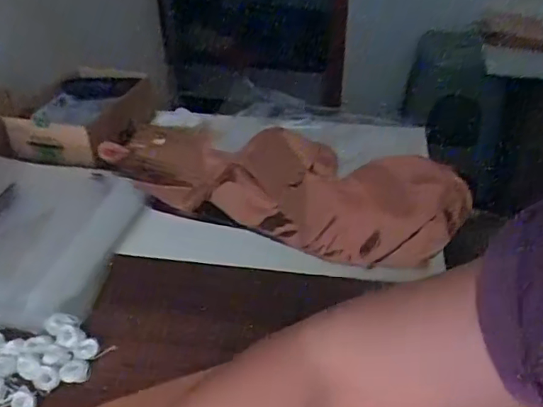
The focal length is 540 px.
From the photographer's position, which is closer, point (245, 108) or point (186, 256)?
point (186, 256)

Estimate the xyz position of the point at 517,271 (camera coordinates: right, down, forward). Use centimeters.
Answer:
(13.2, 3.7, 28.8)

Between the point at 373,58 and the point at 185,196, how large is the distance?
1.044 ft

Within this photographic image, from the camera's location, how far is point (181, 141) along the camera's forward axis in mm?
792

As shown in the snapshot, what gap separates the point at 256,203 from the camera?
2.253ft

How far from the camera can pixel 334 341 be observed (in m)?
0.339

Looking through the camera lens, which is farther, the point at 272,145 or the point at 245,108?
the point at 245,108

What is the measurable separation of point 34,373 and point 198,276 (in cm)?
17.8

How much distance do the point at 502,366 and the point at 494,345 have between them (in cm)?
1.1

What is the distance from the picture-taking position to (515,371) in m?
0.282

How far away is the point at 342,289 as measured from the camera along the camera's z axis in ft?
1.817

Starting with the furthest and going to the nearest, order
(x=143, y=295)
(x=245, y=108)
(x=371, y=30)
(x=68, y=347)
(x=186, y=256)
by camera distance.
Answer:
1. (x=245, y=108)
2. (x=371, y=30)
3. (x=186, y=256)
4. (x=143, y=295)
5. (x=68, y=347)

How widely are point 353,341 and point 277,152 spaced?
442 mm

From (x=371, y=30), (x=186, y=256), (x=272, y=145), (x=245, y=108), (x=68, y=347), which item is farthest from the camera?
(x=245, y=108)

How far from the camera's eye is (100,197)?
0.634 metres

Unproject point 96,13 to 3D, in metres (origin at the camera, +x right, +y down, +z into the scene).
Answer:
(-0.216, -0.235, 0.665)

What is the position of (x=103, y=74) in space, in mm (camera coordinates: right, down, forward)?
(-256, -197, 820)

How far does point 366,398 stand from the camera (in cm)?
33.0

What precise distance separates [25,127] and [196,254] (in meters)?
0.303

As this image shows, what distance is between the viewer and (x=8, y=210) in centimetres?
60.0

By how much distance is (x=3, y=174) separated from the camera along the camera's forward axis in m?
0.645

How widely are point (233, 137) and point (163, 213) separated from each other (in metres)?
0.253

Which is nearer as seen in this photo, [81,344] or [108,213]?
[81,344]
